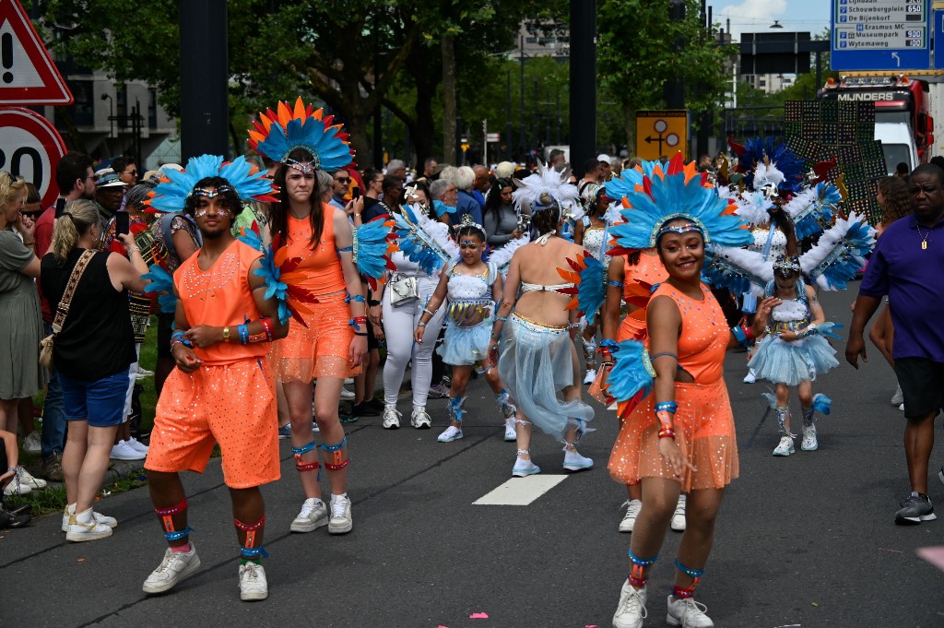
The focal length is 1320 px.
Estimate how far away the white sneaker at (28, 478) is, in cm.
840.6
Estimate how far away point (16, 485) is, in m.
8.293
